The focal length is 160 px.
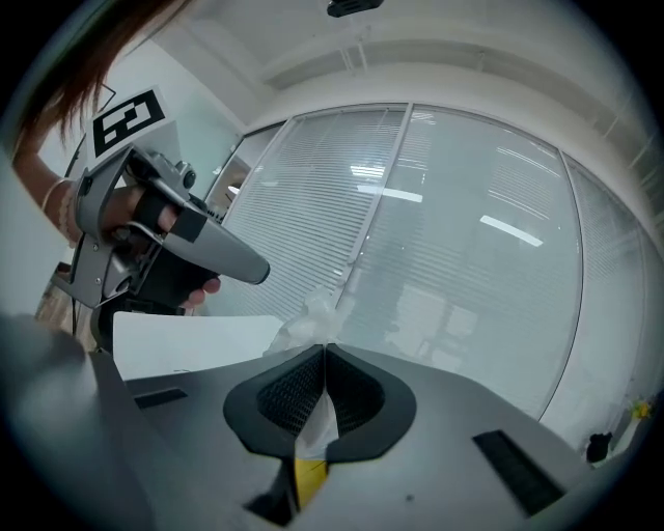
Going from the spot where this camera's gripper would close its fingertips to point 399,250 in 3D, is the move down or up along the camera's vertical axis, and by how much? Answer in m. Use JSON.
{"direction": "up", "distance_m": 0.106}

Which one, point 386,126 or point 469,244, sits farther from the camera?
point 386,126

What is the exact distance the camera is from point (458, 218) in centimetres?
50.2

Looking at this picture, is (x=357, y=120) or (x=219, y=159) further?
(x=219, y=159)

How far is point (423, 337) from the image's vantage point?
0.467 meters

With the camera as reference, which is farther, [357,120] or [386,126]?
[357,120]

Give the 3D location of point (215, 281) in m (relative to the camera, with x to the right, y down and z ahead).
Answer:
(-0.095, 0.014, 0.111)

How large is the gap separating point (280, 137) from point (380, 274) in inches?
53.79

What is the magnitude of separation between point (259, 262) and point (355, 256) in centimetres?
52.8

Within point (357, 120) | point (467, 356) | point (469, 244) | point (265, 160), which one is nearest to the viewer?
point (467, 356)

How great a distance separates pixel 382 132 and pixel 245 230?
1031 mm

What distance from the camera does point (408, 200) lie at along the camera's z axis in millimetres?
596

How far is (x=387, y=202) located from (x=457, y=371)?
705 millimetres

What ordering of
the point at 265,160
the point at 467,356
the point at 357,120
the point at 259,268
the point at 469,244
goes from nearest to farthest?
the point at 259,268 < the point at 467,356 < the point at 469,244 < the point at 357,120 < the point at 265,160

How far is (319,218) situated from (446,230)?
1.820ft

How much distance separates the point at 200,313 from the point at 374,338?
1167mm

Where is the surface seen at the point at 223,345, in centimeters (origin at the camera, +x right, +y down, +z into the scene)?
(-28.1, 21.3, 33.4)

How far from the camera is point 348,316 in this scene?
1.918 ft

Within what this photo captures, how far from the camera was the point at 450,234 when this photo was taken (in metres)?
0.503

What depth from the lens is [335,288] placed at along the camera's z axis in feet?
2.020

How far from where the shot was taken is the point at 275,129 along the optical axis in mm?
1245

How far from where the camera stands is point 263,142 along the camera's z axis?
1316 millimetres

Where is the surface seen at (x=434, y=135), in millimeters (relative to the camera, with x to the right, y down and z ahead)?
(547, -688, 606)

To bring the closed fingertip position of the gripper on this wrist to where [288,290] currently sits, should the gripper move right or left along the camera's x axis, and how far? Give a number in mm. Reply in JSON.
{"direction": "left", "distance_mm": 189}

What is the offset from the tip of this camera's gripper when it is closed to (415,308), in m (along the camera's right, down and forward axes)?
(0.301, 0.103, 0.395)

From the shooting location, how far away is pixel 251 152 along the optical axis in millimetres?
1371

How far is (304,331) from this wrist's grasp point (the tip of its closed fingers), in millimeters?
14
